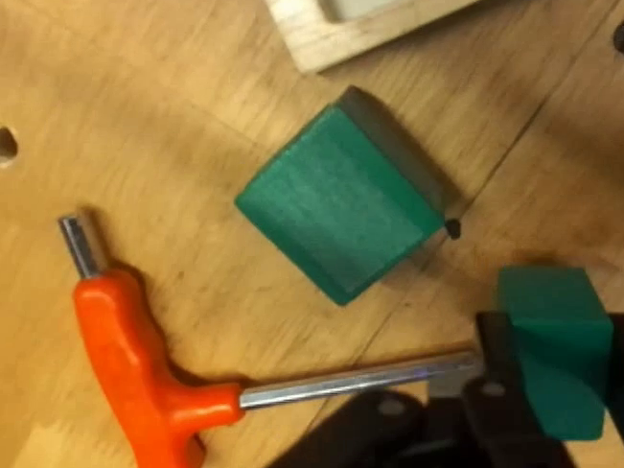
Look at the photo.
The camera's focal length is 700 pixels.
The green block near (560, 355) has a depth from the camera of 6.2 inches.
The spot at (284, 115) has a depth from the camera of 7.8 inches.
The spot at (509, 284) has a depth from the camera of 7.0 inches.
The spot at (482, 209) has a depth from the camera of 7.7 inches.
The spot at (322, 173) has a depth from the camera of 6.7 inches.
